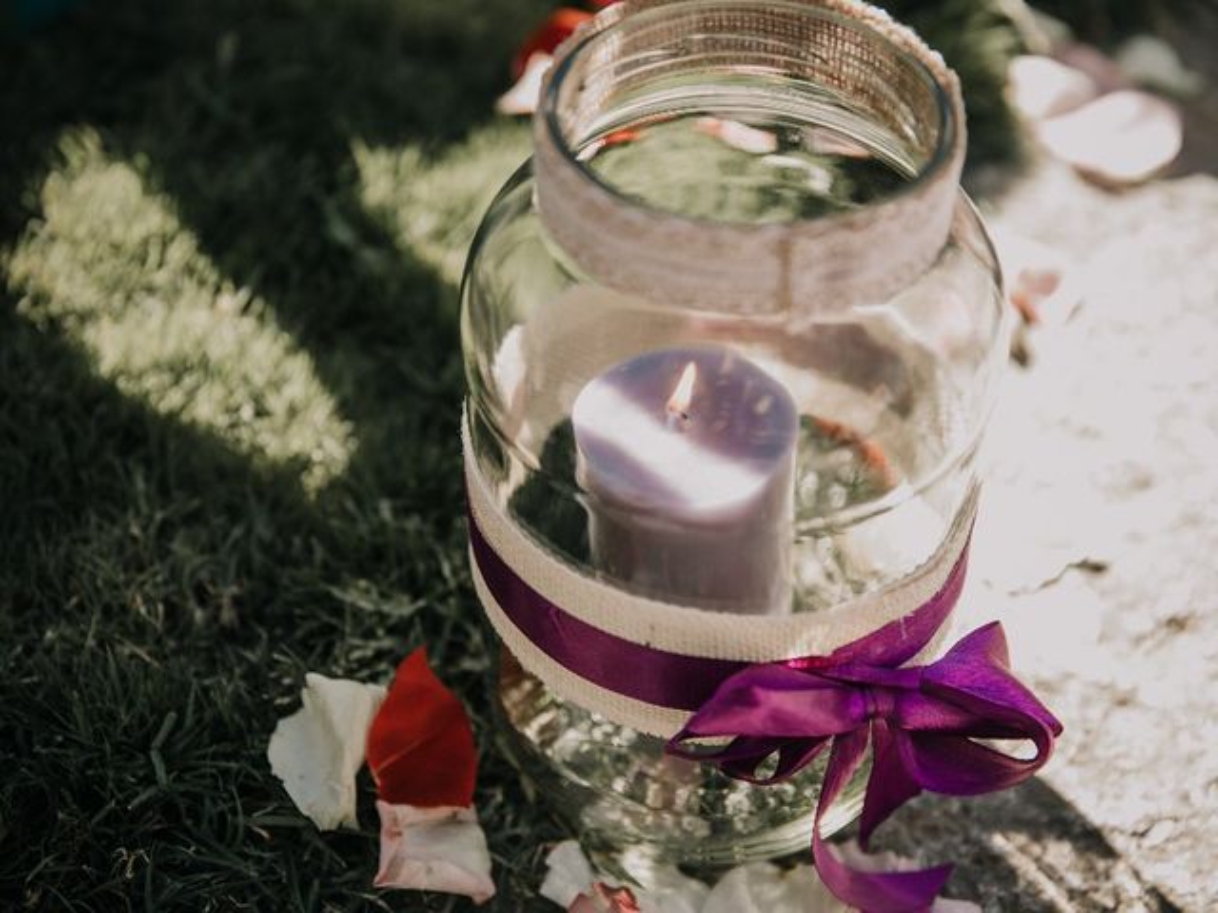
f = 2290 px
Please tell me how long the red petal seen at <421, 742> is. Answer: 5 centimetres
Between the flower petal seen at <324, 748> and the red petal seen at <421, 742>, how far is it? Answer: 3 centimetres
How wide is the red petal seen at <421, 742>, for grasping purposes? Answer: 4 centimetres
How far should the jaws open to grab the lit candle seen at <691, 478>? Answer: 6 centimetres
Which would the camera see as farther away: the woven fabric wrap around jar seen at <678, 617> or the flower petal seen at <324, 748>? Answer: the flower petal
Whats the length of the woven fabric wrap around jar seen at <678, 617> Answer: 14 centimetres
